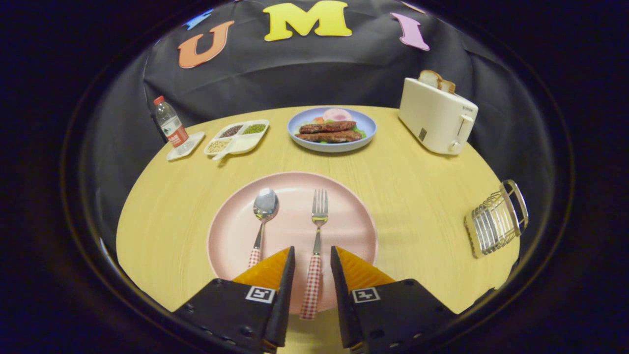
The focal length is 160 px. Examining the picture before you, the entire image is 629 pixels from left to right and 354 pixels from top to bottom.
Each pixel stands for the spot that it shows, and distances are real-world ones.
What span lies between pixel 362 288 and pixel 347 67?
0.703 metres

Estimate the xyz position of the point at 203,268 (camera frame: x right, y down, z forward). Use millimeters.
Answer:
(-162, 143, 140)

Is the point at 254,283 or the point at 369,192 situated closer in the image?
the point at 254,283

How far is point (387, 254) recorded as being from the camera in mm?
164

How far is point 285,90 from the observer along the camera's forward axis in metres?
0.529

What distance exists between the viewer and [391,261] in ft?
0.513

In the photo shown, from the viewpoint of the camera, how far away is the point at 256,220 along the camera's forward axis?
197mm

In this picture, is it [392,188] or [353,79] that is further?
[353,79]

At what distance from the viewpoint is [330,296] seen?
0.403 feet

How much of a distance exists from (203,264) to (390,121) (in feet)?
1.927

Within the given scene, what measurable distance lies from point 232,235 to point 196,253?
0.276 feet

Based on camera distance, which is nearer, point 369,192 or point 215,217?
point 215,217

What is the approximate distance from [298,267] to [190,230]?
0.190 meters

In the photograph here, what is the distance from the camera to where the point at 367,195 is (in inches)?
9.16

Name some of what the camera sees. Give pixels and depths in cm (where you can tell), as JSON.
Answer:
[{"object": "fork", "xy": [318, 221], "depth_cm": 19.5}, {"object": "pink plate", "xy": [344, 221], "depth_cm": 19.3}, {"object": "small tray", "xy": [192, 145], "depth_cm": 34.7}, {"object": "spoon", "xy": [264, 209], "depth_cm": 20.3}, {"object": "wire cutlery holder", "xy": [496, 223]}]

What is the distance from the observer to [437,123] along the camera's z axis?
0.241 m

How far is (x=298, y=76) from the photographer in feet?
1.589

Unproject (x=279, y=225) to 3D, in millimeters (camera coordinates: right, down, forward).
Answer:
(-51, 67, 195)
